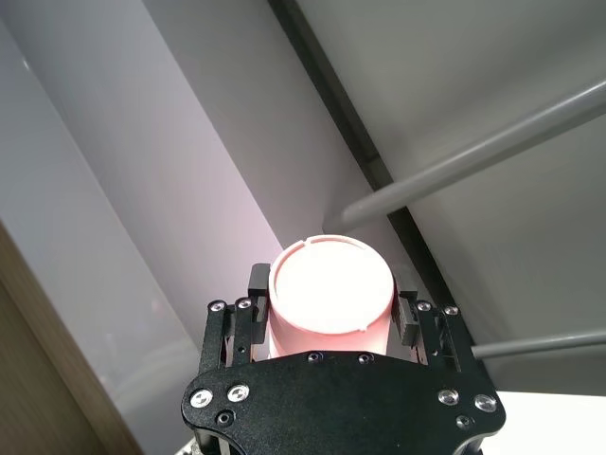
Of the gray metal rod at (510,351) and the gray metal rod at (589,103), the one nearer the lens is the gray metal rod at (589,103).
